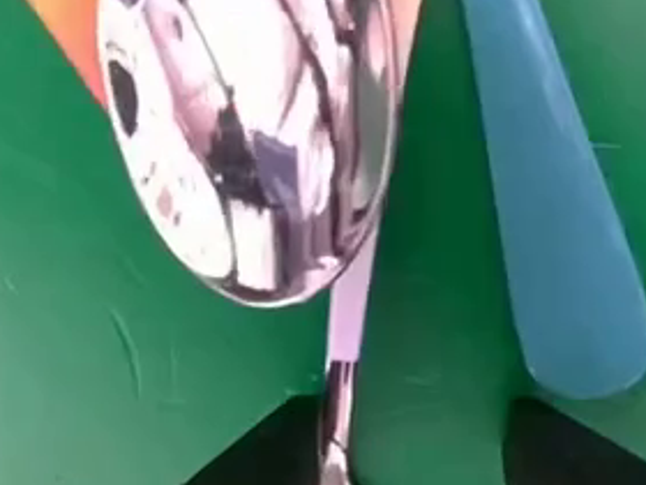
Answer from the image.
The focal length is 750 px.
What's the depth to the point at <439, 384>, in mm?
110mm.

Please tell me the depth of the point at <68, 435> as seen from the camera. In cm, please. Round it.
12cm.

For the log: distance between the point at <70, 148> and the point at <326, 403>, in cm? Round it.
5cm.

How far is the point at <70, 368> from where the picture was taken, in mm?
119mm.

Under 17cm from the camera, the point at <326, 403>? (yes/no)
Yes.

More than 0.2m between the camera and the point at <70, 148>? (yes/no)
No.

